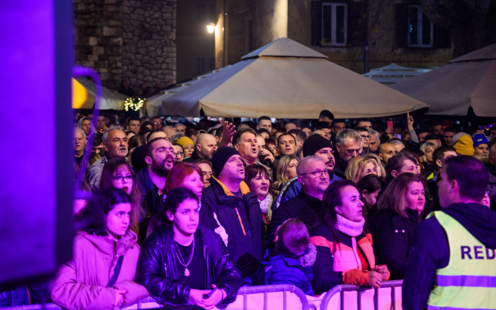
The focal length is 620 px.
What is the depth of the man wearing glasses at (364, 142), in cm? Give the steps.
Endpoints: (361, 126), (366, 153)
Real size ≈ 39.0 cm
Apparent size = √((366 − 361)² + (153 − 126)²) = 27 px
Distance = focal length × real size / apparent size = 620 × 39.0 / 27 = 895.6 cm
